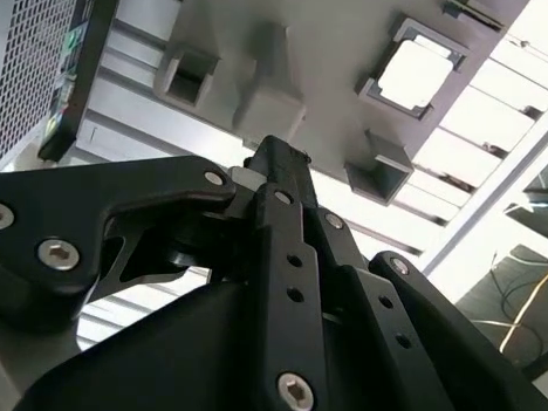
point x=545, y=124 camera range: 38.1cm
depth of point x=418, y=31: 32.0cm
camera range to point x=310, y=110: 36.5cm
